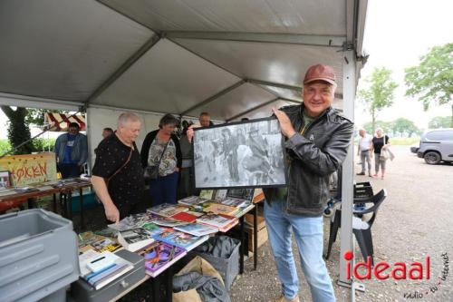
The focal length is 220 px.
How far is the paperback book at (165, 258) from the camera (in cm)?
142.3
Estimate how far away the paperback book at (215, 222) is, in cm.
194.8
